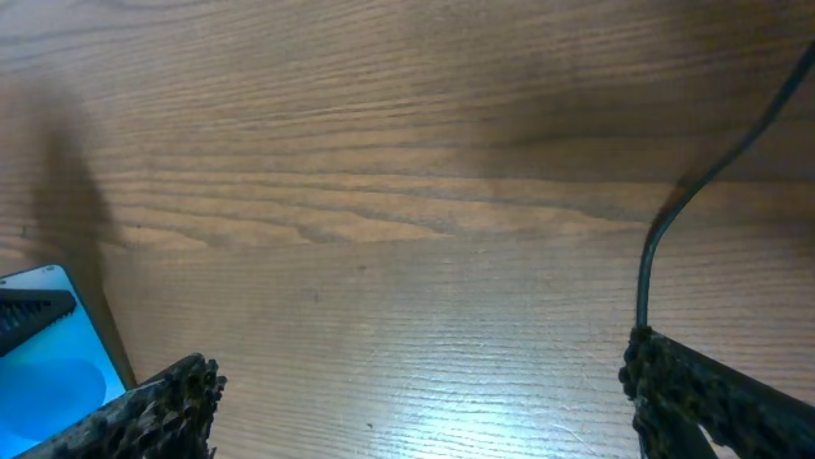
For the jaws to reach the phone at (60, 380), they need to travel 24.3 cm to the left, 14.7 cm down and 14.4 cm forward.
